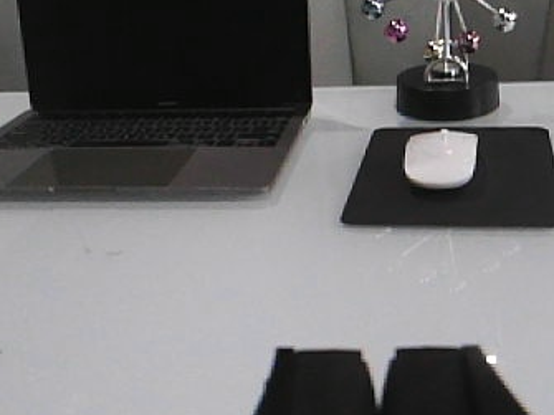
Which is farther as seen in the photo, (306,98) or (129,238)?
(306,98)

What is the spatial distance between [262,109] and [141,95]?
13.1 centimetres

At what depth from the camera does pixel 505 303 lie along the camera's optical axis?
0.478 metres

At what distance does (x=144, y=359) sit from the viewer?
1.533 feet

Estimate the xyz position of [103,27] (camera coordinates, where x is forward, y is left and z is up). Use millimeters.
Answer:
(846, 174, 183)

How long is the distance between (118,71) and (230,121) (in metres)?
0.143

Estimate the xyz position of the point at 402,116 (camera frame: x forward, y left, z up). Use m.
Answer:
(0.803, -0.125, 0.091)

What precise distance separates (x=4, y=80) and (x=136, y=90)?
1.623ft

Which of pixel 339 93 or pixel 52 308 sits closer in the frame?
pixel 52 308

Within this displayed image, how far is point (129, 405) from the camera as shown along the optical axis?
432mm

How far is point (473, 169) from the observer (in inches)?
24.30

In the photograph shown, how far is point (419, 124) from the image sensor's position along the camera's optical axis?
77.8 cm

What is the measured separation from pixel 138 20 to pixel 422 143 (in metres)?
0.340

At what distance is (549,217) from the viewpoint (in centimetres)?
56.7

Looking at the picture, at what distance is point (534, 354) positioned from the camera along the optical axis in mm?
430

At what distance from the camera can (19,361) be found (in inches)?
18.93

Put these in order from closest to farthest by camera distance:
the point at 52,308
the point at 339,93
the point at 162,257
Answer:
the point at 52,308, the point at 162,257, the point at 339,93

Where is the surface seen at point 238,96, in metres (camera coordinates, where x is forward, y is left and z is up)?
(0.837, 0.038, 0.113)

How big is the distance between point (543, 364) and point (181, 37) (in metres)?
0.538

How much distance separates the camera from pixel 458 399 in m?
0.103

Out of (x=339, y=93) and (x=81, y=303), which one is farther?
(x=339, y=93)

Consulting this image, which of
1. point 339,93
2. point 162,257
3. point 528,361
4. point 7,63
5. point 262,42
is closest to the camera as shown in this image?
point 528,361

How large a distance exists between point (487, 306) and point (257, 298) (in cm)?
14.2
